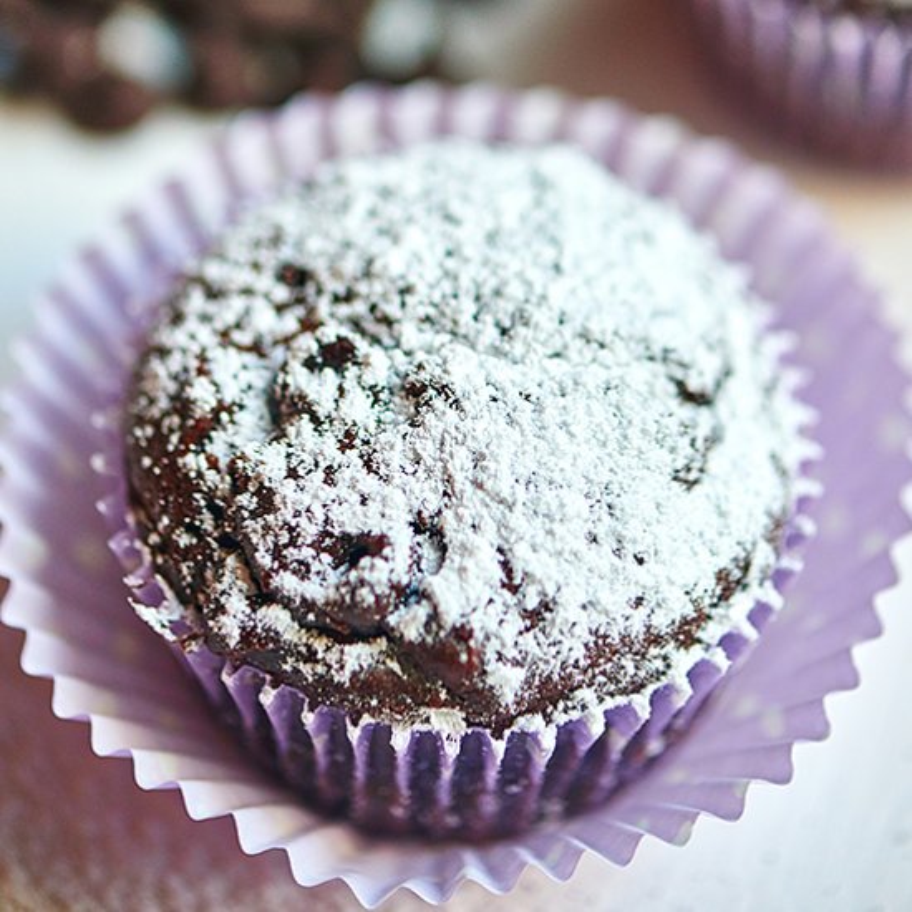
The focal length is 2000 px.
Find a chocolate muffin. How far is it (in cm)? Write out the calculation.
Position in the image: (465, 445)
Edge pixels: (126, 435), (803, 450)
Apparent size = sqrt((803 - 126)^2 + (450 - 435)^2) = 677 px
True size: about 6.4 cm
Distance = focal length * true size / apparent size = 2000 * 6.4 / 677 = 18.9 cm
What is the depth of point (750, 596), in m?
0.19
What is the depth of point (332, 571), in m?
0.18
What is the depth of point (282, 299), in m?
0.20
